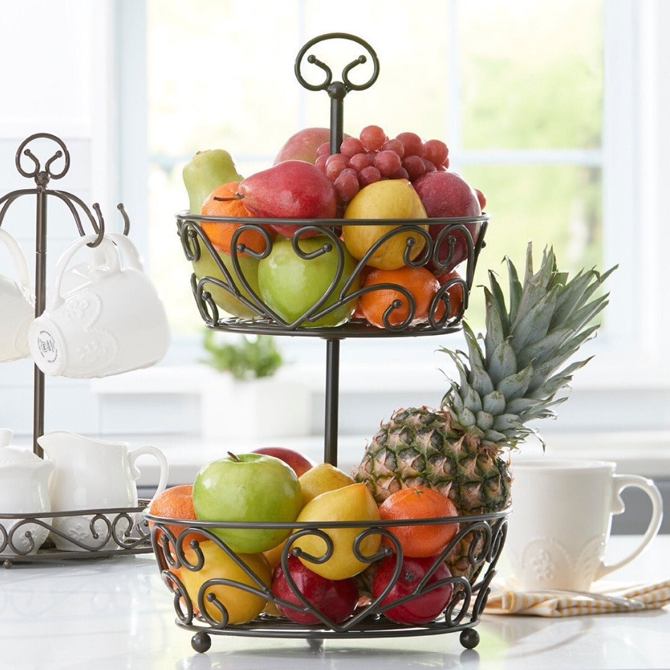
Q1. Find the real distance, not the image one, between the upper tier basket @ (340, 293) and point (600, 472).
A1. 0.30 meters

Q2. Find the real distance, not the image one, between the white ceramic mug @ (569, 520) and the bunch of red grapes @ (379, 160).
A2. 0.35 meters

Q3. Find the real distance, not the image one, between the black metal fruit stand @ (271, 324) and the pineapple @ (490, 394).
A3. 0.18 meters

